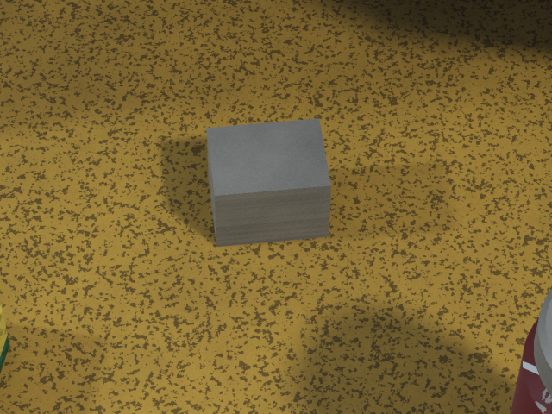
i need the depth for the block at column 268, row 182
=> About 66 cm.
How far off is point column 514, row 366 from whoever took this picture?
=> About 64 cm.
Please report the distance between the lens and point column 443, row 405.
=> About 63 cm.
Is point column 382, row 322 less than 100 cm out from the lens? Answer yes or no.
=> Yes.
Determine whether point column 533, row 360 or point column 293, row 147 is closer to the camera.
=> Point column 533, row 360.
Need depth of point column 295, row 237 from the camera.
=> About 68 cm.
